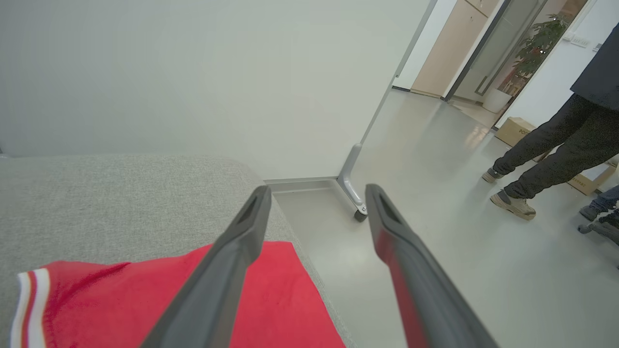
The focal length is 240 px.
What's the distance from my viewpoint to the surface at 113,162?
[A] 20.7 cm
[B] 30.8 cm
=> [B] 30.8 cm
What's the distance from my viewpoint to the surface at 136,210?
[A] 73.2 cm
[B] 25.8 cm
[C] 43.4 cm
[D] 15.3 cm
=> [B] 25.8 cm
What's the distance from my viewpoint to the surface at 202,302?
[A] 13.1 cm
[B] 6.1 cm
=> [B] 6.1 cm
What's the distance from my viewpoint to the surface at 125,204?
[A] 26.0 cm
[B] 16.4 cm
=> [A] 26.0 cm
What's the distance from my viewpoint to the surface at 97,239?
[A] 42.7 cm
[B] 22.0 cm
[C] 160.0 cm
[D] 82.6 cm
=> [B] 22.0 cm
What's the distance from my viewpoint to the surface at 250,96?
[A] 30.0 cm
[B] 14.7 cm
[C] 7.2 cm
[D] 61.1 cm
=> [D] 61.1 cm
